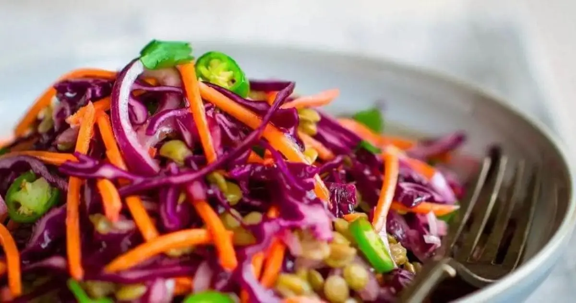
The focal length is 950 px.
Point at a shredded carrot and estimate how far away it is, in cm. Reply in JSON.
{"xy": [75, 199], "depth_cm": 22.7}
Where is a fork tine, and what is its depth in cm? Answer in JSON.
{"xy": [484, 210], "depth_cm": 27.8}
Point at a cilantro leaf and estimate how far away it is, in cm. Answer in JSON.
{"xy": [165, 54], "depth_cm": 25.5}
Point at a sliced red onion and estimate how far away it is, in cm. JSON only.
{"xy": [124, 122], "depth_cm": 23.4}
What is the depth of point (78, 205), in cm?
22.7
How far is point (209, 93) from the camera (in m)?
0.242
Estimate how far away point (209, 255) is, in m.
0.223
